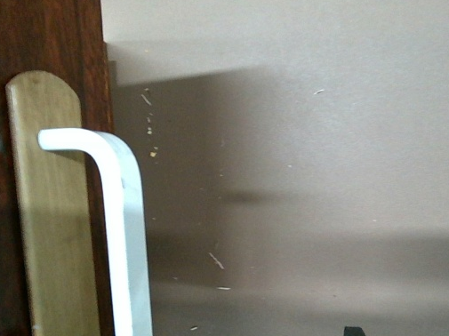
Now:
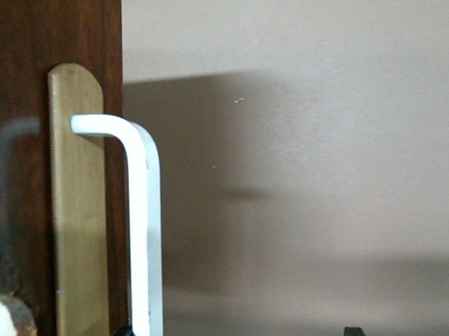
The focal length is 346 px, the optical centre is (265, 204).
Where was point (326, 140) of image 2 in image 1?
[421, 132]
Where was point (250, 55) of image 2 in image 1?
[330, 37]
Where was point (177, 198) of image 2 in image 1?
[247, 199]
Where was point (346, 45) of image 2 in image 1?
[447, 21]
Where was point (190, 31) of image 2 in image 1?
[260, 12]
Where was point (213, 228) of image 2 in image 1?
[289, 231]
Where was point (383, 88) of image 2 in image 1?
out of view
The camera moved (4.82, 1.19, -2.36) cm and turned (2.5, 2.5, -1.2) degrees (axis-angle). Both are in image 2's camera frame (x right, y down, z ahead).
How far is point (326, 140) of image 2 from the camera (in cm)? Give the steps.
Same point in image 1: (421, 132)
Lens distortion: small
Without the rotation = (421, 132) rotated by (-2.5, -2.5, 1.2) degrees = (403, 152)
Shift in x = 403 - 326 = 77 px
Pixels from centre = 403 - 265 = 138 px
Depth = (focal length * move right - pixels from centre * move ahead) / shift = (346 * 4.82 - 138 * (-2.36)) / 77 = (1667.72 - (-325.68)) / 77 = 1993.4 / 77 = 25.9 cm
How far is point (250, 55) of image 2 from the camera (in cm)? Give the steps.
Same point in image 1: (330, 37)
Lens distortion: small
Without the rotation = (330, 37) rotated by (-2.5, -2.5, 1.2) degrees = (317, 58)
Shift in x = 317 - 250 = 67 px
Pixels from centre = 317 - 265 = 52 px
Depth = (focal length * move right - pixels from centre * move ahead) / shift = (346 * 4.82 - 52 * (-2.36)) / 67 = (1667.72 - (-122.72)) / 67 = 1790.44 / 67 = 26.7 cm
